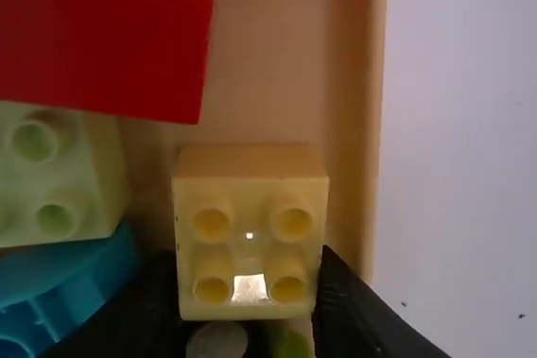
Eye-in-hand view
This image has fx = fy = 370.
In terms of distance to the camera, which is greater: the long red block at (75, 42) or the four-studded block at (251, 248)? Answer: The four-studded block
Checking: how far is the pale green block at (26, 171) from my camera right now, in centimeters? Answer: About 7.2 centimeters
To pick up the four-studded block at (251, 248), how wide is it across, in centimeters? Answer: About 3.1 centimeters
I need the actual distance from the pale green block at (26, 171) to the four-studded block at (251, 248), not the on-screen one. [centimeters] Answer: About 4.8 centimeters
